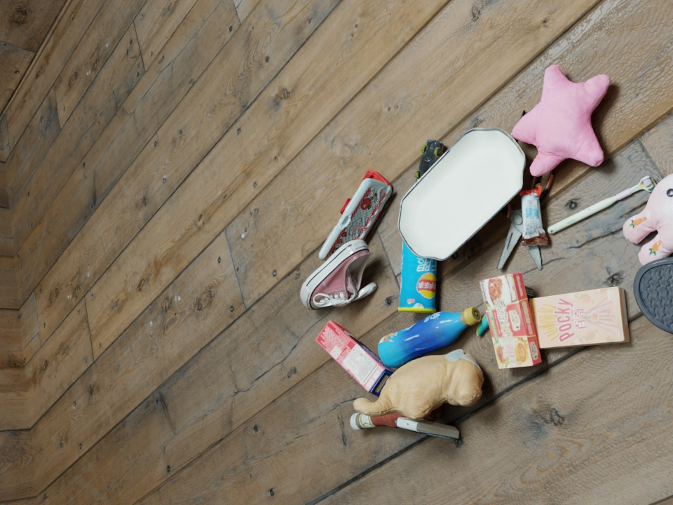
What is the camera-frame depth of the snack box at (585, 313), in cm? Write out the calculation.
Opposite edges: (535, 325), (626, 313)
True size across the line of sight ≈ 14.6 cm
Apparent size = √((626 − 535)² + (325 − 313)²) = 92 px
Focal length ≈ 640 px
Distance from the camera = focal length × true size / apparent size = 640 × 14.6 / 92 = 101.6 cm
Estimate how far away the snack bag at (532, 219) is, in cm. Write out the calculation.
Opposite edges: (530, 188), (537, 246)
True size across the line of sight ≈ 9.7 cm
Apparent size = √((537 − 530)² + (246 − 188)²) = 58 px
Distance from the camera = focal length × true size / apparent size = 640 × 9.7 / 58 = 107.0 cm
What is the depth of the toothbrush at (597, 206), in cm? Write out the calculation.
Opposite edges: (549, 234), (653, 180)
True size across the line of sight ≈ 18.8 cm
Apparent size = √((653 − 549)² + (234 − 180)²) = 117 px
Distance from the camera = focal length × true size / apparent size = 640 × 18.8 / 117 = 102.8 cm
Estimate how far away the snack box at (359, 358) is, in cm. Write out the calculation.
Opposite edges: (323, 327), (383, 385)
True size across the line of sight ≈ 16.6 cm
Apparent size = √((383 − 323)² + (385 − 327)²) = 83 px
Distance from the camera = focal length × true size / apparent size = 640 × 16.6 / 83 = 128.0 cm
